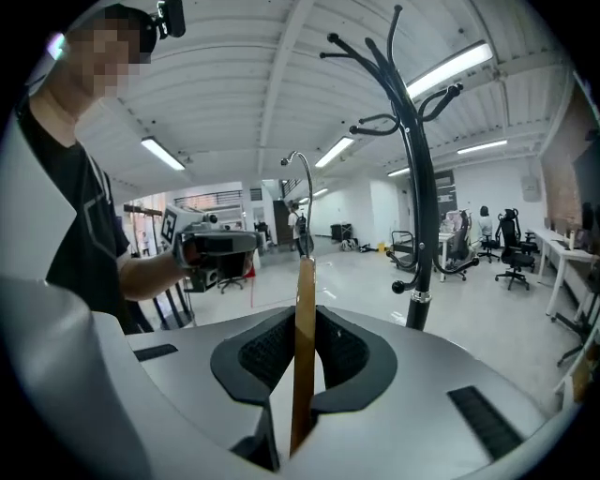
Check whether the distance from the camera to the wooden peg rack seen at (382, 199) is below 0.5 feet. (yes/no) I'd need a view that shows the wooden peg rack, and this one doesn't.
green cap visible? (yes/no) no
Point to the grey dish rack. No grey dish rack in view, so I can't say.
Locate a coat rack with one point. (415, 187)
